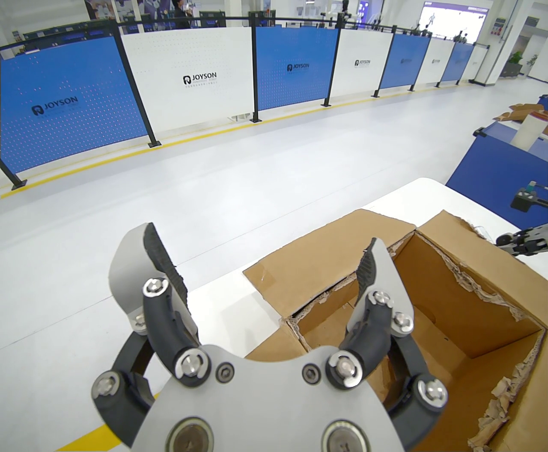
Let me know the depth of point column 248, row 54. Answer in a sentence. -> I'd say 7.7 ft.
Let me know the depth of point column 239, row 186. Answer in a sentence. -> I'd say 6.0 ft.
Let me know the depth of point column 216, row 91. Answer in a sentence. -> I'd say 7.9 ft.
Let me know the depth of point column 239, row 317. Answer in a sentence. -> I'd say 1.3 ft.
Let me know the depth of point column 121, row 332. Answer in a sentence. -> I'd say 3.3 ft.
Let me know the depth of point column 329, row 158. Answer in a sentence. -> I'd say 7.3 ft.
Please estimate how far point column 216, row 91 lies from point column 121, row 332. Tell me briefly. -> Estimated: 8.5 ft.
